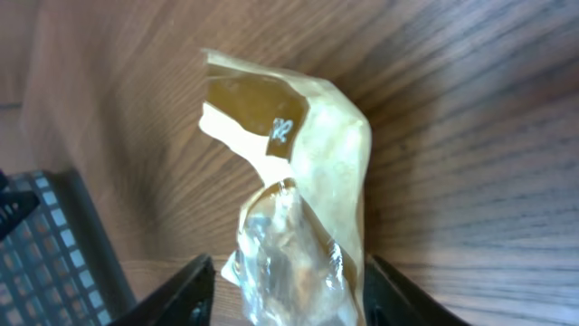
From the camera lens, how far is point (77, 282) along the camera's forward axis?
0.464m

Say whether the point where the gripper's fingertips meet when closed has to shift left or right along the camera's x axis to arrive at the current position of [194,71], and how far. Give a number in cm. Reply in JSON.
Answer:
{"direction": "left", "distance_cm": 7.1}

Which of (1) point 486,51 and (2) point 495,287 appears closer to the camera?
(1) point 486,51

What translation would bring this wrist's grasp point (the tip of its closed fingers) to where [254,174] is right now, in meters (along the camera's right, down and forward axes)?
(-0.023, -0.026, 0.122)

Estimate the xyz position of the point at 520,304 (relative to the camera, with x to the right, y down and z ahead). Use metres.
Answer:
(0.105, 0.064, 0.130)

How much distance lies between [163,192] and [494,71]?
0.305m

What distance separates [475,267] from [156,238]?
346mm

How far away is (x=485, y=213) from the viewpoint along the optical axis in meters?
0.129

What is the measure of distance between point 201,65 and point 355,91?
0.126 meters

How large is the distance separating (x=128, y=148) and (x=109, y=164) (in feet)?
0.257

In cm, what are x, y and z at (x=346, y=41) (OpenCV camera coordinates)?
(3.0, -6.0, 14.5)

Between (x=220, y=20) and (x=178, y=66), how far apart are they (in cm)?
6.4

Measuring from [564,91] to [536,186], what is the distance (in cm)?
3.7

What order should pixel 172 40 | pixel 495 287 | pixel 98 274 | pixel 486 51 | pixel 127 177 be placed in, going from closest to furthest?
pixel 486 51 < pixel 495 287 < pixel 172 40 < pixel 127 177 < pixel 98 274

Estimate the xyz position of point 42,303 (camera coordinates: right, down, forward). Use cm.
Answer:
(-35.6, 20.7, 42.5)

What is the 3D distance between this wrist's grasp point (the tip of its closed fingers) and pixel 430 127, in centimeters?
9.1

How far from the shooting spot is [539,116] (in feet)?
0.354

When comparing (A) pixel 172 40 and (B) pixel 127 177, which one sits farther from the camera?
(B) pixel 127 177

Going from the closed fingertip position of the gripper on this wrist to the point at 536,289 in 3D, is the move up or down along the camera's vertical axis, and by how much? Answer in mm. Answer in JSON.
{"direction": "down", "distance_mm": 20}

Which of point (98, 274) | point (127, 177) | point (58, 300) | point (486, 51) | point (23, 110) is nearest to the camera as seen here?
point (486, 51)

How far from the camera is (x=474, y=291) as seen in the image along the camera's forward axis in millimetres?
141

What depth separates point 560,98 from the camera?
0.103m

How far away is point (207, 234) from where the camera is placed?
285mm

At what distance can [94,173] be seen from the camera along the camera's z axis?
449 millimetres

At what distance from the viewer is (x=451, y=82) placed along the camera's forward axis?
122 mm

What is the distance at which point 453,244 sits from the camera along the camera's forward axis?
141 mm

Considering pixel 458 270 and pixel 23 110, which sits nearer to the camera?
pixel 458 270
